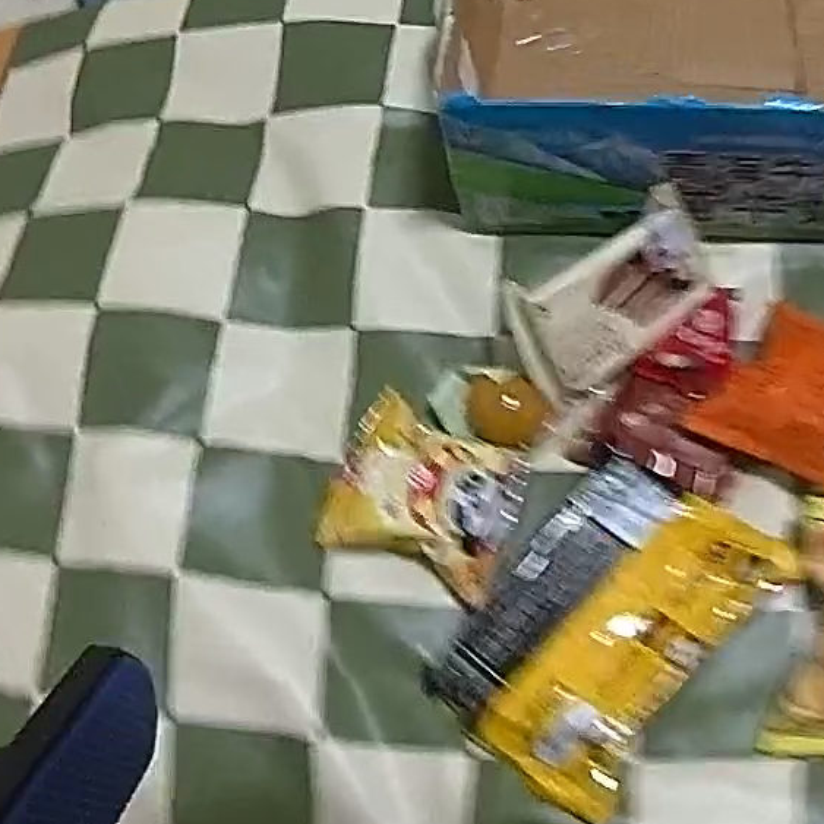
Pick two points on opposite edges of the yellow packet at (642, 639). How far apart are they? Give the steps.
Physical size ≈ 13.3 cm
Edge pixels: (529, 785), (737, 518)
Size in pixels = √((737 - 529)² + (785 - 518)²) = 338 px
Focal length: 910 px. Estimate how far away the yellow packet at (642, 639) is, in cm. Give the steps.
Distance from the camera = focal length × physical size / size in pixels = 910 × 13.3 / 338 = 35.8 cm
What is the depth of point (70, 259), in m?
0.421
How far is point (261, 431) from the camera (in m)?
0.391
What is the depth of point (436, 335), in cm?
41.9
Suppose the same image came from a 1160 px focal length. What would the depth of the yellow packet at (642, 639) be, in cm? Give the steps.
Distance from the camera = focal length × physical size / size in pixels = 1160 × 13.3 / 338 = 45.6 cm
